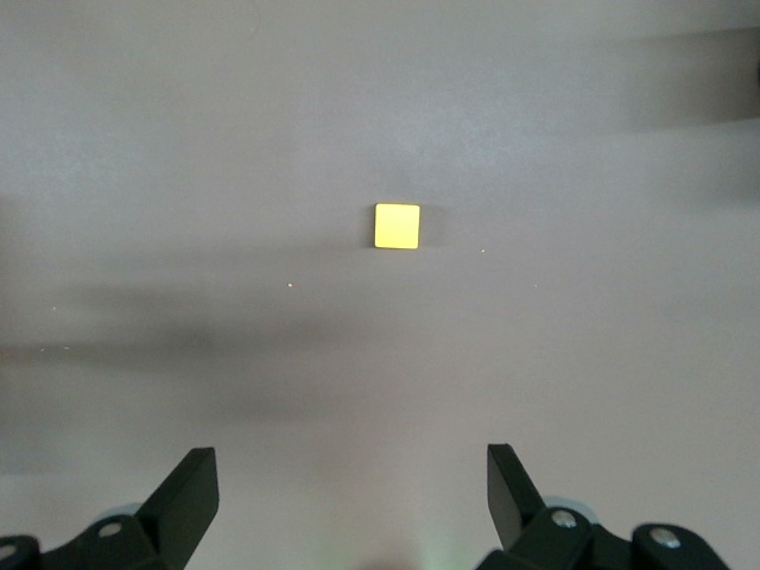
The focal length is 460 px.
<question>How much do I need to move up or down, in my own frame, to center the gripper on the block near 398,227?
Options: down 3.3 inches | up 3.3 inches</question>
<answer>up 3.3 inches</answer>
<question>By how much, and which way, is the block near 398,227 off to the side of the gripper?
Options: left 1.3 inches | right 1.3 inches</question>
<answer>right 1.3 inches</answer>
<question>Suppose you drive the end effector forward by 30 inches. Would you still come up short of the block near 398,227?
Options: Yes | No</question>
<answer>No</answer>
